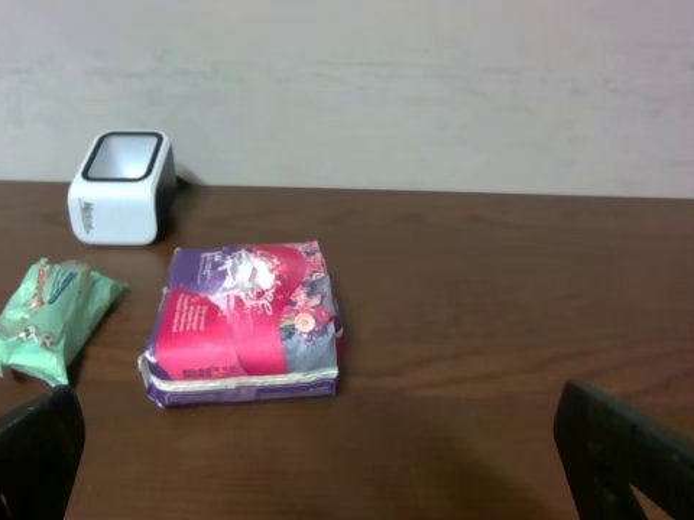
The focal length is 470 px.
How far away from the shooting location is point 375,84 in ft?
1.79

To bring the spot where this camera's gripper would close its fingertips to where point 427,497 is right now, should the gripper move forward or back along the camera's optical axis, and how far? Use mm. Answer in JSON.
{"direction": "forward", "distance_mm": 163}

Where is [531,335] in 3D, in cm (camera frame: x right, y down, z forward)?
(14.5, 6.0, 38.1)

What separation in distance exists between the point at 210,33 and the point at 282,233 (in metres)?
0.24

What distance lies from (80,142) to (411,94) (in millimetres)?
411

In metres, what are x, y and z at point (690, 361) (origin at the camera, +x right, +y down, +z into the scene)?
(0.254, 0.076, 0.366)

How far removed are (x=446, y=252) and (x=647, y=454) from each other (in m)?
0.42

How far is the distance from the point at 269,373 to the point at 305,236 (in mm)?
234

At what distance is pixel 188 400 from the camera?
0.29 meters

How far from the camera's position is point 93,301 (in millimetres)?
354

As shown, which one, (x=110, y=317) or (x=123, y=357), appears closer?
(x=123, y=357)

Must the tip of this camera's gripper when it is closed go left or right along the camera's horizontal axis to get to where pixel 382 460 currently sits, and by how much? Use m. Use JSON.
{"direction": "right", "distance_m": 0.028}

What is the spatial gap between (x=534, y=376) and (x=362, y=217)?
26.9cm

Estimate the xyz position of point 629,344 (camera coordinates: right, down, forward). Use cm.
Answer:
(21.8, 6.6, 37.8)

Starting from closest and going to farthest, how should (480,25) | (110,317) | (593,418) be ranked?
(593,418) < (110,317) < (480,25)

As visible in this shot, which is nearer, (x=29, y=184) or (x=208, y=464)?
(x=208, y=464)

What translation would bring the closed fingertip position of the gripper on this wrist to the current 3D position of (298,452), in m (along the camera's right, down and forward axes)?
(-0.022, 0.080, 0.181)

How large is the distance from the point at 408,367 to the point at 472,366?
47 mm

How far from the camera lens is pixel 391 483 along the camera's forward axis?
0.865 feet

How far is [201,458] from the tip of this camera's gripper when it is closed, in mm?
206

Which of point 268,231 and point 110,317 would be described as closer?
point 110,317

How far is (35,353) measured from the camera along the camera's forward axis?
29.2 centimetres

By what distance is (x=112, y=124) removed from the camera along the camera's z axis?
21.72 inches

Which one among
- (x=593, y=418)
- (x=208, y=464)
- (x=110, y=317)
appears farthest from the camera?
(x=110, y=317)

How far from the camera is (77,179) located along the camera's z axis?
0.44 meters

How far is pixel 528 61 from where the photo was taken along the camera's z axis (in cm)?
54.1

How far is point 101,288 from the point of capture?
366 millimetres
